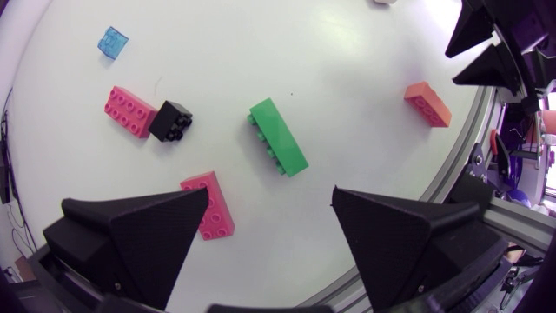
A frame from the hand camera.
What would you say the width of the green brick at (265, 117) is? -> 1.9 centimeters
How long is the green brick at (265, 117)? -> 6.1 centimeters
